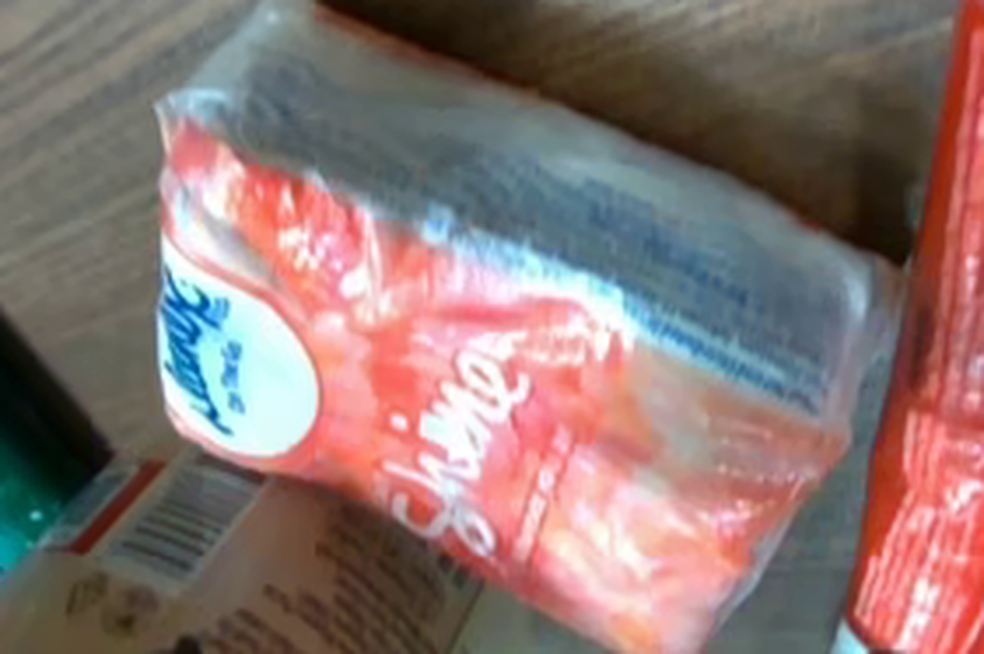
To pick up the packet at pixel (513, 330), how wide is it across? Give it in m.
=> 0.069 m
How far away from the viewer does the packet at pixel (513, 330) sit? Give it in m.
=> 0.107 m
